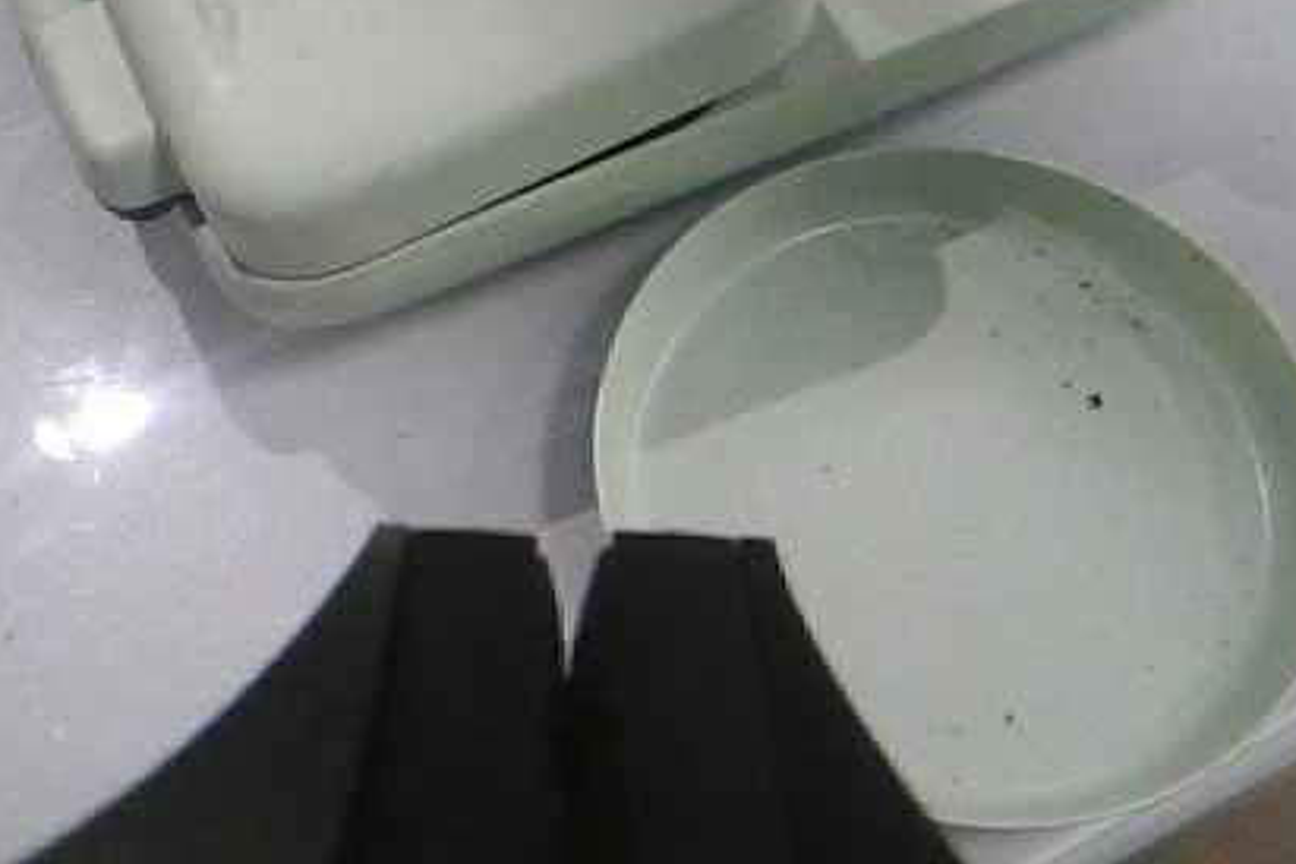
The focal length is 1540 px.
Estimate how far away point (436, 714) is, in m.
0.092
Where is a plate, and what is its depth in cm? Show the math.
Position in the image: (1026, 439)
Edge pixels: (710, 215), (1273, 712)
Apparent size = √((1273 - 710)² + (712 - 215)²) = 751 px
Actual size ≈ 18.3 cm
Depth = focal length · actual size / apparent size = 1540 · 18.3 / 751 = 37.5 cm
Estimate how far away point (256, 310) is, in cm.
39.1
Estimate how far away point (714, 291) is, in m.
0.429
